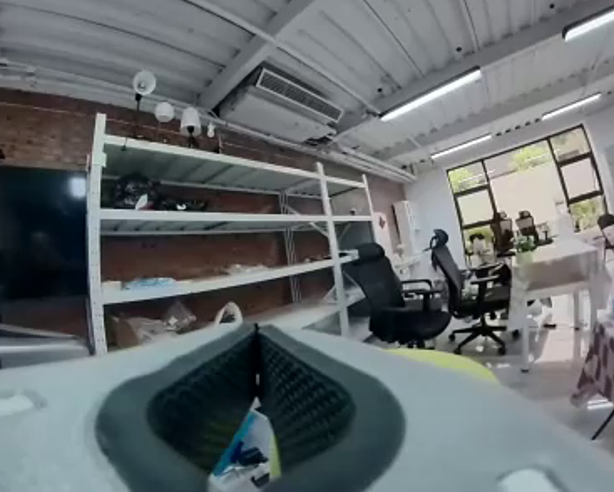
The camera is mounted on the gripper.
Determine whether the surface at (293, 5) or the surface at (166, 307) is closer to the camera. Answer: The surface at (293, 5)
Determine whether the surface at (94, 144) or the surface at (96, 62) is closer to the camera. Answer: The surface at (94, 144)
Determine whether the surface at (258, 243) or the surface at (216, 42) is closer to the camera. Answer: The surface at (216, 42)
How far away does the surface at (133, 215) sit from the point where this was shot in feet? Answer: Approximately 3.7 ft
